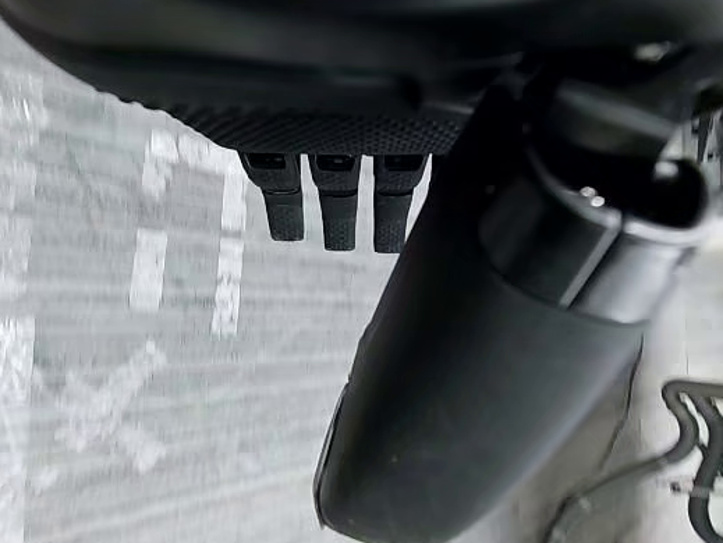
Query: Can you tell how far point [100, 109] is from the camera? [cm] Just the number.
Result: 54.0
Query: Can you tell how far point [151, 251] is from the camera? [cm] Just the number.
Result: 58.0
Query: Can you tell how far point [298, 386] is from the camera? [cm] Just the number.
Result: 72.6
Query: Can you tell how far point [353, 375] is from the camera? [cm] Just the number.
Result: 6.9
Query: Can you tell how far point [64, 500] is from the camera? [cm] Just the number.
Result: 51.1
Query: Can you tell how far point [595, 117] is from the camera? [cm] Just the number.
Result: 4.4
